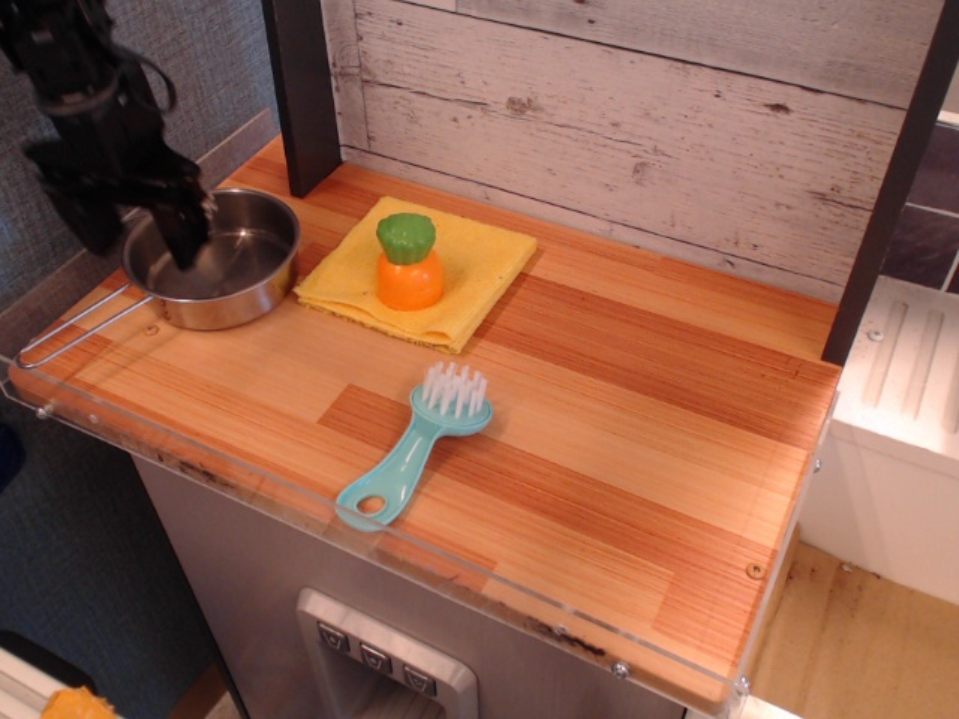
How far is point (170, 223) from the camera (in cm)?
47.7
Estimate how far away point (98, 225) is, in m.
0.514
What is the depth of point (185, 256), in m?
0.498
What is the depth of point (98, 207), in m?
0.511
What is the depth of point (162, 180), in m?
0.462
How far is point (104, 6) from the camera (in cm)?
44.0
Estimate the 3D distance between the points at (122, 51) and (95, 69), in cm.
3.4
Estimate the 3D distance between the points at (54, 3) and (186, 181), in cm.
9.7
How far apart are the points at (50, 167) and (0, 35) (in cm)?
9.5
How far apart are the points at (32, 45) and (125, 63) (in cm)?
4.9
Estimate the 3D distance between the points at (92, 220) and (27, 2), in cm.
12.3
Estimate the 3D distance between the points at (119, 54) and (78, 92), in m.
0.038
